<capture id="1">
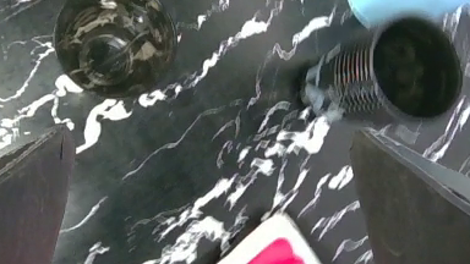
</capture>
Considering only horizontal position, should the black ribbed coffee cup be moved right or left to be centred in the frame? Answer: Left.
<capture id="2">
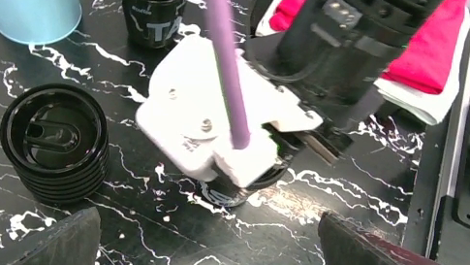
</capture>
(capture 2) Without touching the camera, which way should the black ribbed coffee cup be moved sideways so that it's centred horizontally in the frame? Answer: Right.
